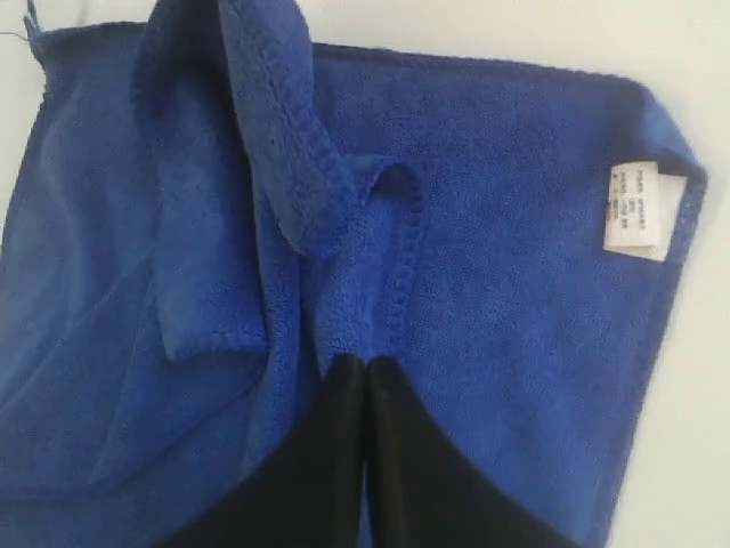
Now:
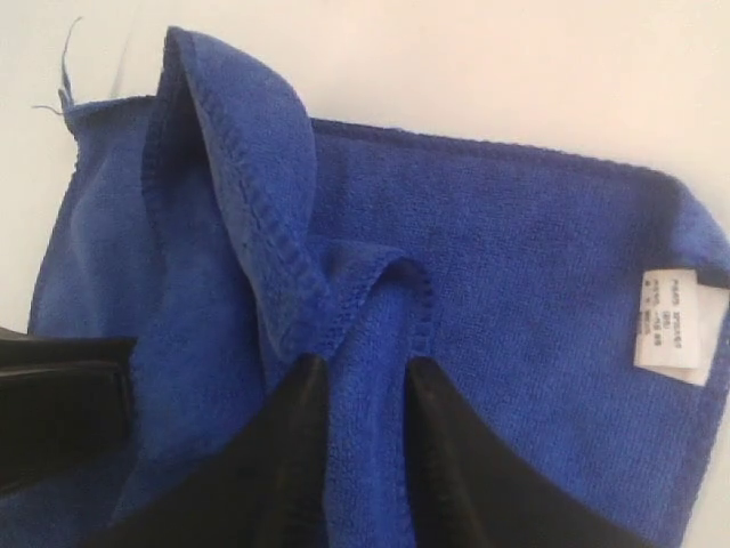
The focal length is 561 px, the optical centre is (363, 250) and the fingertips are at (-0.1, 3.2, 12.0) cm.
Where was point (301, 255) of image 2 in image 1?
[330, 152]
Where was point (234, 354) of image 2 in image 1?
[230, 259]
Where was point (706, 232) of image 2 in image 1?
[666, 128]
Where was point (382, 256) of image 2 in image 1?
[378, 162]
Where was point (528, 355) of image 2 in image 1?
[510, 248]
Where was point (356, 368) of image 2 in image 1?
[353, 268]
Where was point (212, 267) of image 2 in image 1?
[203, 181]
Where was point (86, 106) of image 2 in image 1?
[54, 33]
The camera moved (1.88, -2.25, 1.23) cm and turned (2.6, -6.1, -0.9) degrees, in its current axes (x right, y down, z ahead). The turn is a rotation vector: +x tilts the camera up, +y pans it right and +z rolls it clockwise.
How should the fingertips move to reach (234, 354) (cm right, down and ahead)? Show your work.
Same point in image 1: (230, 259)
Lens distortion: small
With the camera's turn undone = (230, 259) rotated by (-2.6, 6.1, 0.9) degrees = (291, 283)
Shift in y = 283 − 354 = -71 px
Pixels from centre = 283 − 250 = 33 px
Depth = (focal length × move down − pixels from centre × move ahead) ÷ shift = (561 × (-2.25) − 33 × 1.23) ÷ (-71) = (-1262.25 − 40.59) ÷ (-71) = -1302.84 ÷ (-71) = 18.3 cm
Right of the camera = (x − centre x) × depth ÷ focal length = (234 − 363) × 18.3 ÷ 561 = -4.2 cm
Down from the camera = (y − centre y) × depth ÷ focal length = (354 − 250) × 18.3 ÷ 561 = 3.4 cm
From the fingertips = (right, down, depth) − fingertips = (-4.2, 3.4, 18.3) − (-0.1, 3.2, 12.0) = (-4.1, 0.2, 6.3) cm
Would closing now pinch that exact spot? no
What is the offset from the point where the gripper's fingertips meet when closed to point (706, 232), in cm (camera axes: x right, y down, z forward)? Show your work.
Same point in image 1: (666, 128)
Lens distortion: small
With the camera's turn undone = (666, 128) rotated by (-2.6, 6.1, 0.9) degrees = (747, 153)
Shift in y = 153 − 232 = -79 px
Pixels from centre = 153 − 250 = -97 px
Depth = (focal length × move down − pixels from centre × move ahead) ÷ shift = (561 × (-2.25) − (-97) × 1.23) ÷ (-79) = (-1262.25 − (-119.31)) ÷ (-79) = -1142.94 ÷ (-79) = 14.5 cm
Right of the camera = (x − centre x) × depth ÷ focal length = (706 − 363) × 14.5 ÷ 561 = 8.9 cm
Down from the camera = (y − centre y) × depth ÷ focal length = (232 − 250) × 14.5 ÷ 561 = -0.5 cm
From the fingertips = (right, down, depth) − fingertips = (8.9, -0.5, 14.5) − (-0.1, 3.2, 12.0) = (9.0, -3.7, 2.5) cm
Would closing now pinch that exact spot? no
